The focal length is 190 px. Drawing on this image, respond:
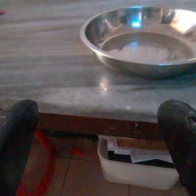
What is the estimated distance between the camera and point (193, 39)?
0.221m

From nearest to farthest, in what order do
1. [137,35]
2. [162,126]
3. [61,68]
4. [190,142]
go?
1. [190,142]
2. [162,126]
3. [61,68]
4. [137,35]

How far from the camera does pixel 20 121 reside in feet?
0.244

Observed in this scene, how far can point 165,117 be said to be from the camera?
94 millimetres

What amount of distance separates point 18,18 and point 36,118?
301 mm

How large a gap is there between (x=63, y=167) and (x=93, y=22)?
2.577ft

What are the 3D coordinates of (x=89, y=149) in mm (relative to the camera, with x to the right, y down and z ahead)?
(-44, 254, 941)

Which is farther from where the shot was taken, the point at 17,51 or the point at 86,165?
the point at 86,165

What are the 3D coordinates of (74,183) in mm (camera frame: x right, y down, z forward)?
(-103, 375, 831)

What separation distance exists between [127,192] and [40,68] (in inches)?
29.55

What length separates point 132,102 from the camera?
168mm

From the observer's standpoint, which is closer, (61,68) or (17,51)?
(61,68)

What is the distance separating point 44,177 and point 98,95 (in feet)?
2.324

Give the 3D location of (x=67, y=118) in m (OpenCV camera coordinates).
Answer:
(-0.028, 0.019, 0.177)

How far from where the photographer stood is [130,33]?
0.247 m

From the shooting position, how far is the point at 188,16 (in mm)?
230

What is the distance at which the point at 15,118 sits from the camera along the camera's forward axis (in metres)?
0.073

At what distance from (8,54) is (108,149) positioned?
516 millimetres

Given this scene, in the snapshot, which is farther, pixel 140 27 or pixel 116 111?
pixel 140 27

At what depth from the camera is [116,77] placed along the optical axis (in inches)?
7.57

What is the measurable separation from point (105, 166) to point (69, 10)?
0.595 metres

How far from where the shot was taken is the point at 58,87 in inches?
7.31

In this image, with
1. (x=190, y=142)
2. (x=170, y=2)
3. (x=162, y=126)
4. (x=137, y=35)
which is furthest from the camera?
(x=170, y=2)
